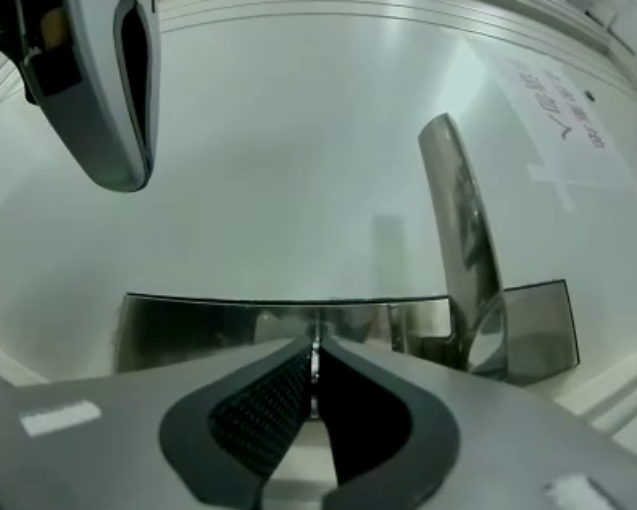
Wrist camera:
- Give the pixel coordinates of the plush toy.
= plush toy not visible
- Where in the image can you see the lock plate?
= (216,320)
- So how far away from us is the point at (484,189) in this picture (inches)? Digits only.
= 6.8
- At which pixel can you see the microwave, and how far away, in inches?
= no microwave in this image
- Check which of the lever handle and the point at (299,152) is farther from the camera.
= point at (299,152)
